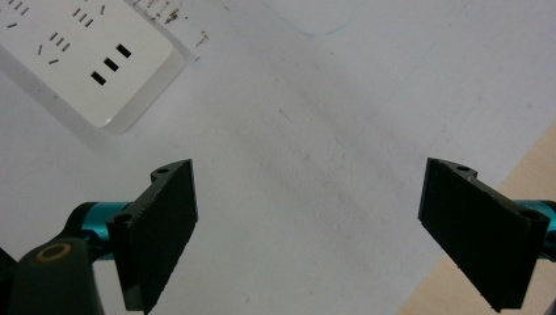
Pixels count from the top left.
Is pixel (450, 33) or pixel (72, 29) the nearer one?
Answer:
Pixel (72, 29).
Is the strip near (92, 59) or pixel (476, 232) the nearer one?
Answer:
Pixel (476, 232).
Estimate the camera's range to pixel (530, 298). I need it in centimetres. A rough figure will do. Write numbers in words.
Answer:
Twenty-four centimetres.
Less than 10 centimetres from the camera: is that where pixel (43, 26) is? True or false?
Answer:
False.
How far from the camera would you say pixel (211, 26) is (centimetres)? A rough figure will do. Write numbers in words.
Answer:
Twenty-five centimetres.
